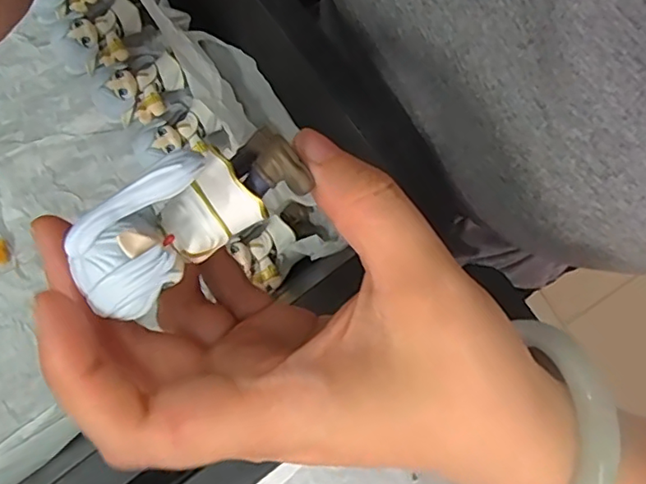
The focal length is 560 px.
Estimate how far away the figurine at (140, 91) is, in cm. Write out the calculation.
Opposite edges: (96, 87), (187, 87)
Actual span ~ 5.0 cm
Span in the image = 187 - 96 = 91 px
Depth = focal length * actual span / span in the image = 560 * 5.0 / 91 = 30.8 cm
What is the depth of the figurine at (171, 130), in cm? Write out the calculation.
Opposite edges: (134, 154), (209, 109)
Actual span ~ 4.8 cm
Span in the image = sqrt((209 - 134)**2 + (154 - 109)**2) = 87 px
Depth = focal length * actual span / span in the image = 560 * 4.8 / 87 = 30.9 cm
